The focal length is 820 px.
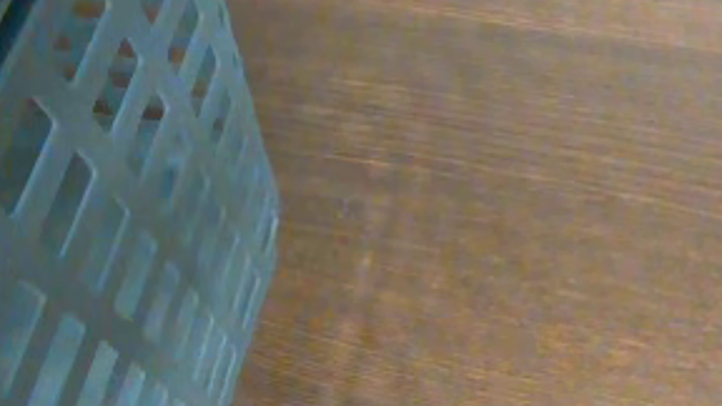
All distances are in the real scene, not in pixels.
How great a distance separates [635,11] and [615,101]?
0.065m

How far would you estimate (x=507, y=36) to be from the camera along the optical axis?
1.602ft

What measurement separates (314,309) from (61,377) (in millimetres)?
210

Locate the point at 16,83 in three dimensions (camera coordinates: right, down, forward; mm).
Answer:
(-68, -23, 170)

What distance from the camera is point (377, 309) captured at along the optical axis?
0.416 m

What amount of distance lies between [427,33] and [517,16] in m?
0.055

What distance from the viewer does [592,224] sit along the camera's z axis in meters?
0.417

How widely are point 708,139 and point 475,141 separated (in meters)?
0.125

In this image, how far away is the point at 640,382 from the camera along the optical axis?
0.372 metres

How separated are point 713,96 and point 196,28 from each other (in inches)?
11.63

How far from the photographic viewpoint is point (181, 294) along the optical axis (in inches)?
11.95

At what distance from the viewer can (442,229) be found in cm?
43.3

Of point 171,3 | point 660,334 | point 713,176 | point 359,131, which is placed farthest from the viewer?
point 359,131

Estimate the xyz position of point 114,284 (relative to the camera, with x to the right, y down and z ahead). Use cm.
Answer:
(-7.3, 2.5, 24.5)

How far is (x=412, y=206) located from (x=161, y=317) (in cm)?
18.7

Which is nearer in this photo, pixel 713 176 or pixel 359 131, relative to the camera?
pixel 713 176

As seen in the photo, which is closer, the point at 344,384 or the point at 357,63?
the point at 344,384

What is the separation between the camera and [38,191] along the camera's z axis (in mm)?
194

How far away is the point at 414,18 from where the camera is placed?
508 mm

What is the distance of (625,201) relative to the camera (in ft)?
1.379

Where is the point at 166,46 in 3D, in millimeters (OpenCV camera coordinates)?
(-58, -46, 256)

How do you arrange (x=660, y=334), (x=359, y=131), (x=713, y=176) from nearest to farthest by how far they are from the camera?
(x=660, y=334) < (x=713, y=176) < (x=359, y=131)
